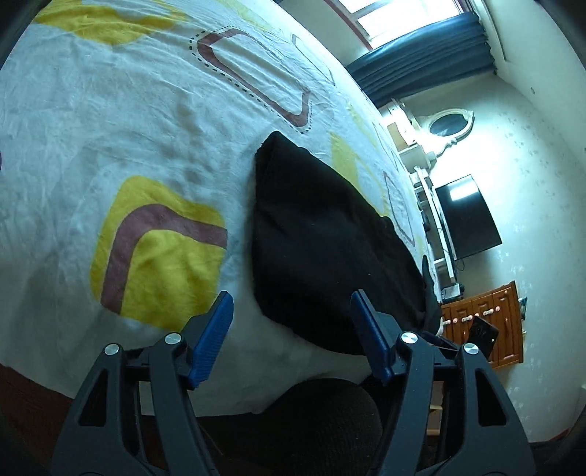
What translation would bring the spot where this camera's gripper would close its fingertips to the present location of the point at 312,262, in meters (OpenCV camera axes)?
(0.016, -0.015, 0.043)

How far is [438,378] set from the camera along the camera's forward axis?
6.2cm

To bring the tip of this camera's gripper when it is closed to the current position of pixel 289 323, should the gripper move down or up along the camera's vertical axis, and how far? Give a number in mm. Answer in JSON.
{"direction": "down", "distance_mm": 26}

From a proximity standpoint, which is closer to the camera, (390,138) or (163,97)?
(163,97)

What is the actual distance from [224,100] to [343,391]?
0.32m

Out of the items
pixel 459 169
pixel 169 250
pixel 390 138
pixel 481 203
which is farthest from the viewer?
pixel 459 169

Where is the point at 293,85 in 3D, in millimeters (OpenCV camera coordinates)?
(1, -276, 346)

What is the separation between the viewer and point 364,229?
0.941 ft

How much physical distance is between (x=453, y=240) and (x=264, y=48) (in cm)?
210.8

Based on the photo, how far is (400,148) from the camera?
7.561 feet

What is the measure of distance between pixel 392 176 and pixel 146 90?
0.83 meters

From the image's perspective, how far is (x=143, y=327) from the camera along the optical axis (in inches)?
3.54

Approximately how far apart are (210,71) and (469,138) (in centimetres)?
315.7

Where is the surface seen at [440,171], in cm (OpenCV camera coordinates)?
(179.9, -79.7, 224.1)

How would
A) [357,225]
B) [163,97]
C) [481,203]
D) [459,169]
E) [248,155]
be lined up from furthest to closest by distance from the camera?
1. [459,169]
2. [481,203]
3. [357,225]
4. [248,155]
5. [163,97]

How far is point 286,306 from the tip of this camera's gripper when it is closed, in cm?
2.2

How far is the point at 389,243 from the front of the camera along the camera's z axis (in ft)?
1.23

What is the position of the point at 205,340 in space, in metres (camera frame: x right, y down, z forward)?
(-0.034, 0.040, 0.077)

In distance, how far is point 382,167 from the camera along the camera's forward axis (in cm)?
67.3

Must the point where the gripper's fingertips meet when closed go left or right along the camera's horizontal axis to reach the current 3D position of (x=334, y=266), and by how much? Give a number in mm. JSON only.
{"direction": "right", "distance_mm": 36}

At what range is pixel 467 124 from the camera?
202.5 cm

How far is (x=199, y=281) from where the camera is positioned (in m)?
0.12

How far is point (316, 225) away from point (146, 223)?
138 millimetres

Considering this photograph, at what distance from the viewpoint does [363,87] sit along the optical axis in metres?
2.54

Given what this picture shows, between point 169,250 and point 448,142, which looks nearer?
point 169,250

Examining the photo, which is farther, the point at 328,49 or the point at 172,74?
the point at 328,49
